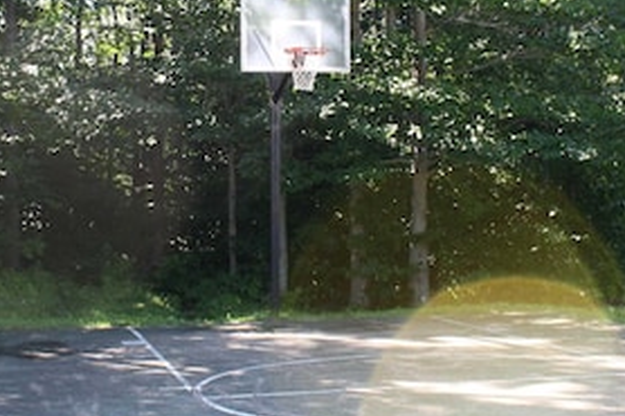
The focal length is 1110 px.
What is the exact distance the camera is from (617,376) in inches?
404

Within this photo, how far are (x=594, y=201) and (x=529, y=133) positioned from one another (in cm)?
441

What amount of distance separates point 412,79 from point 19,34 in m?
7.11

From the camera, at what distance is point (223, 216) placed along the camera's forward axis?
2226 centimetres

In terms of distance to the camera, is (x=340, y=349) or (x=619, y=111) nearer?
(x=340, y=349)

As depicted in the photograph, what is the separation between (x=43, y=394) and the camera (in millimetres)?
9638

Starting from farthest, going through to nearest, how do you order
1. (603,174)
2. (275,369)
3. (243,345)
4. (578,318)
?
(603,174) → (578,318) → (243,345) → (275,369)

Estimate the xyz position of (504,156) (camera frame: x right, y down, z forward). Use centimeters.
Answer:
(283, -78, 1664)

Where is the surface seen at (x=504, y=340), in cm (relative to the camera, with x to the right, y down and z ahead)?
(224, 154, 1343)

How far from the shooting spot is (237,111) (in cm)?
1938

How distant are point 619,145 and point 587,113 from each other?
1.05m

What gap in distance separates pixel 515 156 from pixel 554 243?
462 centimetres

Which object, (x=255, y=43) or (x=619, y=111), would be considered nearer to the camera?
(x=255, y=43)

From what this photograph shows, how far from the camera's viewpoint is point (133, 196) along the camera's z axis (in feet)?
73.2

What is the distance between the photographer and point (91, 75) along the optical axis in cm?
1909

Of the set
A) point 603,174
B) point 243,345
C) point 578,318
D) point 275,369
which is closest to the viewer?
point 275,369

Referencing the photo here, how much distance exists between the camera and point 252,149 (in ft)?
64.0

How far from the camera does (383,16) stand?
61.5 feet

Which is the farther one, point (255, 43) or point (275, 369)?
point (255, 43)

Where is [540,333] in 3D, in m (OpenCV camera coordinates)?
(2.82, 1.54, 14.27)

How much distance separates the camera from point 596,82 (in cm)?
1814

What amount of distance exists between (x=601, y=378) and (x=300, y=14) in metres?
6.72

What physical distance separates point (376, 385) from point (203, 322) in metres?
7.31
